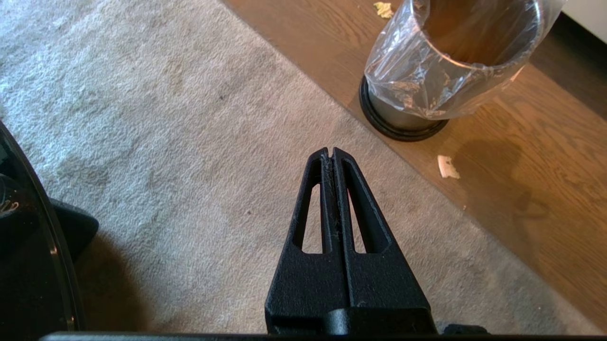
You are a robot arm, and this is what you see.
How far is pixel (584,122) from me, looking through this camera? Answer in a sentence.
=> Along the camera's viewing axis, pixel (584,122) is 0.764 m out.
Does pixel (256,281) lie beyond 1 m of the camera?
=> nope
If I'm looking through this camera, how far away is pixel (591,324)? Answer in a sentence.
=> By my estimate, pixel (591,324) is 0.676 m from the camera.
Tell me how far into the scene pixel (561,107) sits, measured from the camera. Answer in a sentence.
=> The z-distance from the camera to pixel (561,107) is 0.770 m.
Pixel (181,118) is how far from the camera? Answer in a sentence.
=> The camera is separated from pixel (181,118) by 0.730 m.
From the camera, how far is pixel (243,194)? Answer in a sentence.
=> The camera is separated from pixel (243,194) by 0.700 m.
